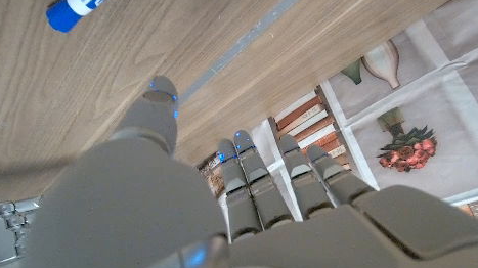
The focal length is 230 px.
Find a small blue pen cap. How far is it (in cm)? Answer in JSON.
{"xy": [62, 15], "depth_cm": 19.5}
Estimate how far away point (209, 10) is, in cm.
25.6
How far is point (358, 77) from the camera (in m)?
0.475
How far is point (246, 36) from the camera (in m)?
0.310
